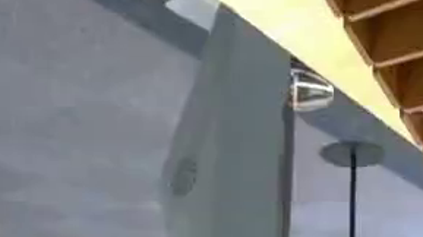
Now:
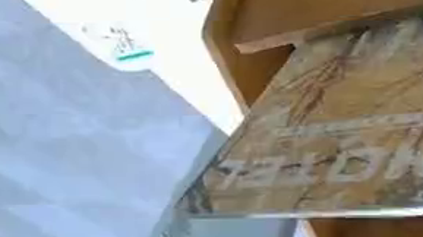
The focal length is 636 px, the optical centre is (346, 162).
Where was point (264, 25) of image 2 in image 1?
out of view
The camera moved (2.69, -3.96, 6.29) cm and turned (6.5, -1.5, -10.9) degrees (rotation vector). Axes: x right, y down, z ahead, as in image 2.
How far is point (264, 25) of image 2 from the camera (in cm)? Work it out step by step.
Same point in image 1: out of view, so can't triangulate
Depth ≈ 15.7 cm
